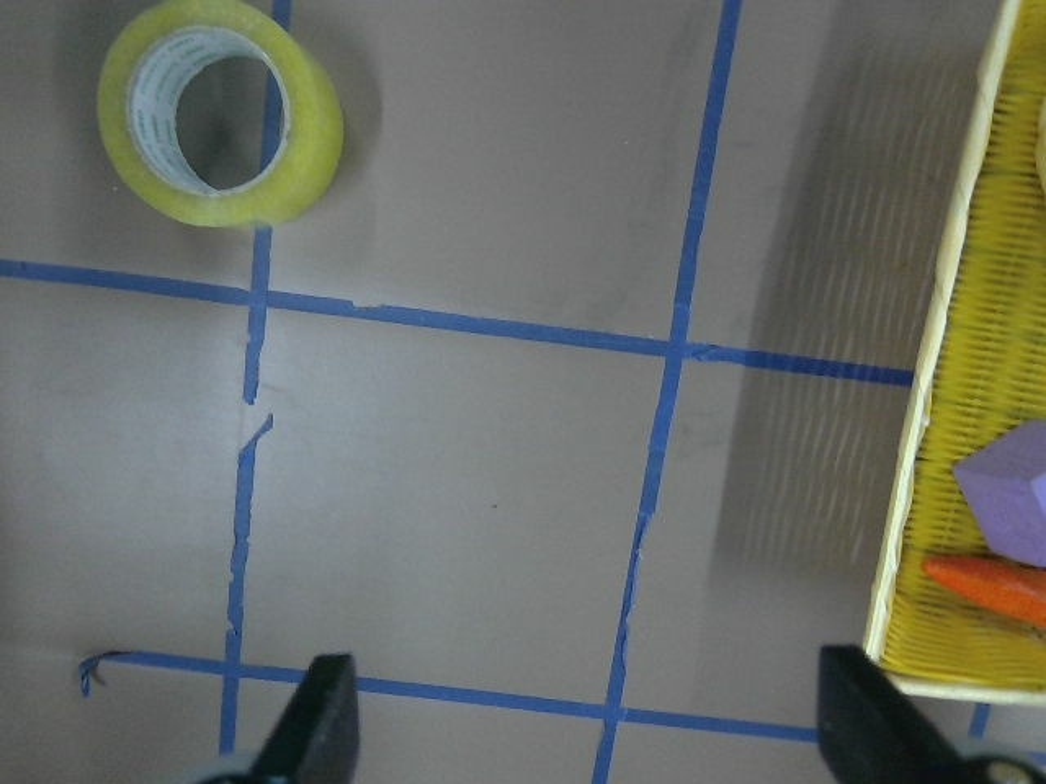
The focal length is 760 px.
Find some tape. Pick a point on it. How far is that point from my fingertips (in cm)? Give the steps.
Where the fingertips would meet: at (582, 667), depth ≈ 16.0 cm
Tape: at (180, 36), depth ≈ 37.2 cm
Ahead = object depth - fingertip depth = 37.2 - 16.0 = 21.2 cm
Right of the fingertips ≈ -18.2 cm
Down from the fingertips ≈ -23.4 cm
Straight-line distance = √(ahead² + right² + down²) = √(21.2² + (-18.2)² + (-23.4)²) = 36.4 cm
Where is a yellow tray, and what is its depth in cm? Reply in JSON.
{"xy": [942, 645], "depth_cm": 42.5}
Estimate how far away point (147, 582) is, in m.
0.470
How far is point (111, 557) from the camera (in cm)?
46.7
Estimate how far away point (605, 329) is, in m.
0.440
